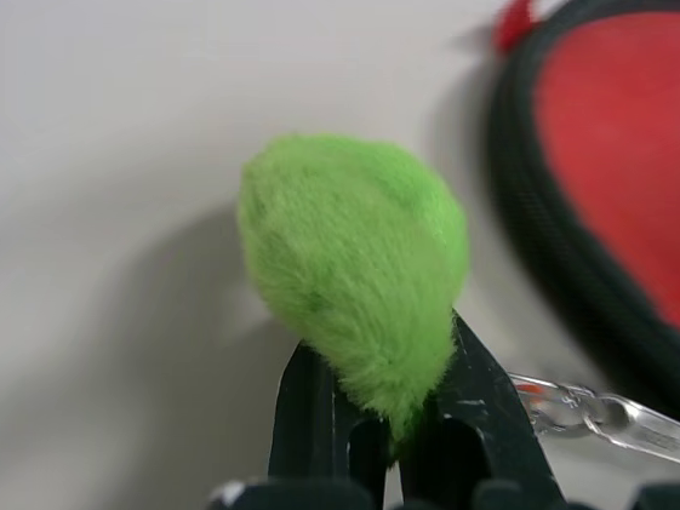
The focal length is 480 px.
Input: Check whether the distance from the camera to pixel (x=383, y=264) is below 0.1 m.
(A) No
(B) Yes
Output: (B) Yes
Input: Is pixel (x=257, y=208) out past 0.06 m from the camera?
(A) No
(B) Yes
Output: (B) Yes
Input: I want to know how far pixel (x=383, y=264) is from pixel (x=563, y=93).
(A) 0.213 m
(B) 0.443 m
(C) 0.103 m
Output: (C) 0.103 m
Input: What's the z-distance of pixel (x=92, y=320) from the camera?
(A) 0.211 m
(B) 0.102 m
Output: (B) 0.102 m
